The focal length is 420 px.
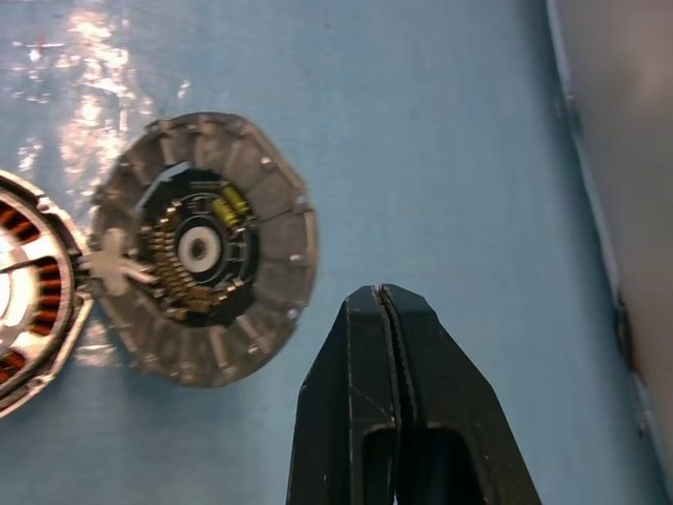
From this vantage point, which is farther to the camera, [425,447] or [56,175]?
[56,175]

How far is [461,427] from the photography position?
0.061 metres

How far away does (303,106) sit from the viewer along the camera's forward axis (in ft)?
0.923

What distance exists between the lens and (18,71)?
0.187 m

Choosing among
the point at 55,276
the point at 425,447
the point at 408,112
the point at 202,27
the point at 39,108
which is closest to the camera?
the point at 425,447

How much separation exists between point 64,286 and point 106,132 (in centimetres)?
8.7

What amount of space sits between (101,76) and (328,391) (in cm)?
21.7

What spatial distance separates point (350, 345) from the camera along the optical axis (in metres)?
0.073

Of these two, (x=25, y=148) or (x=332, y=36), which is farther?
(x=332, y=36)

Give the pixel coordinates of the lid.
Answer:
(201, 247)

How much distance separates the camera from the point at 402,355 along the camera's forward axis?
0.072 meters

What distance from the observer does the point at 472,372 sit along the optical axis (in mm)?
70

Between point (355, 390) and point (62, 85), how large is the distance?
0.213m

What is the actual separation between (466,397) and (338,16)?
313mm

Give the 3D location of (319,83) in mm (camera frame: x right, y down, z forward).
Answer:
(-9, -119, 291)

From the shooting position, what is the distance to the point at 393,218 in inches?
11.94

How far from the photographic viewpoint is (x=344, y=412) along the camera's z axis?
6.3 cm

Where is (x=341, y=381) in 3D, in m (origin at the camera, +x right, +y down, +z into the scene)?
(0.002, 0.021, 0.068)
